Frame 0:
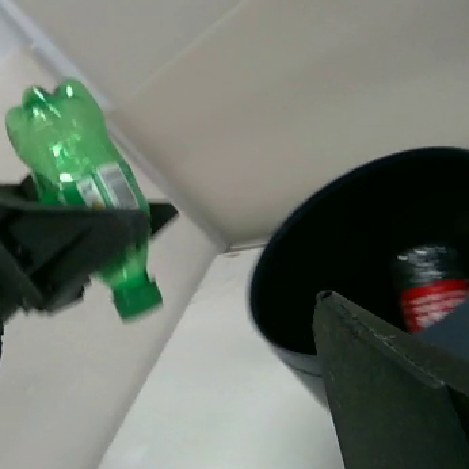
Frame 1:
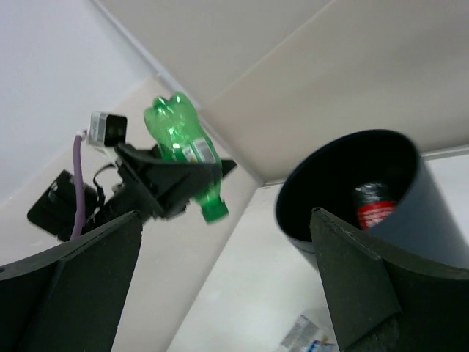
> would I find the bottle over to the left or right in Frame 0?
right
